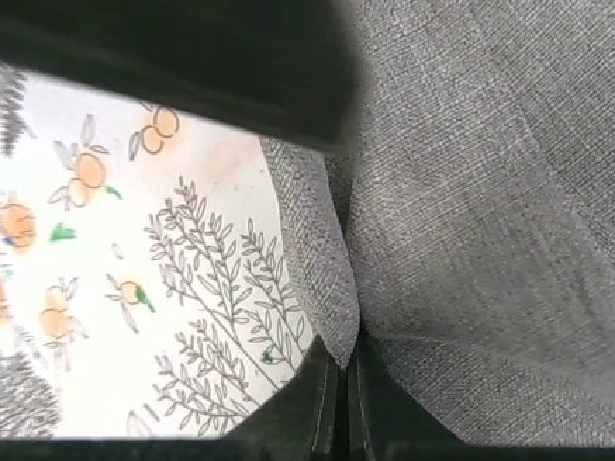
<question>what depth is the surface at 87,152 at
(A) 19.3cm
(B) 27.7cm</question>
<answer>(A)</answer>
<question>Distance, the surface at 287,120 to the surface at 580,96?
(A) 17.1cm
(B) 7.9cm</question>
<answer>(B)</answer>
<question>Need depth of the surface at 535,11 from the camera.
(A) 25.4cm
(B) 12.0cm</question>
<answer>(B)</answer>
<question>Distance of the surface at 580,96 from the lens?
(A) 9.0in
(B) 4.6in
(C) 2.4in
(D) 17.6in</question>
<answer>(B)</answer>
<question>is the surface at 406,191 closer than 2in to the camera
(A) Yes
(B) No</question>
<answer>(B)</answer>
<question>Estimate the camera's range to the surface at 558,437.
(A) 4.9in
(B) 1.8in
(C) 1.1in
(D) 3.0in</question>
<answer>(A)</answer>
